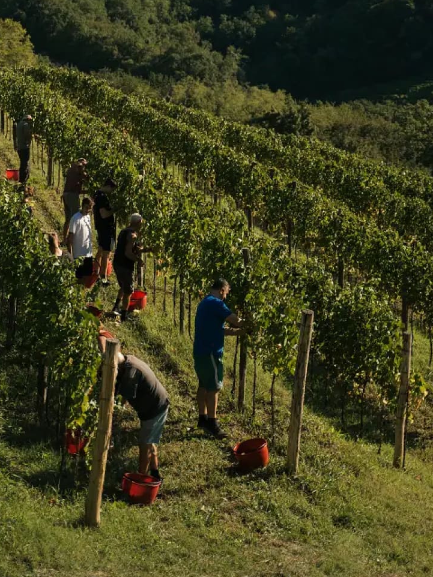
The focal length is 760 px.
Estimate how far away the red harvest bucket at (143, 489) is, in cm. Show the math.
Endpoints: (121, 487), (160, 487)
True span ~ 34.7 cm
Apparent span = 160 - 121 = 39 px
Distance = focal length * true span / apparent span = 760 * 34.7 / 39 = 676.2 cm
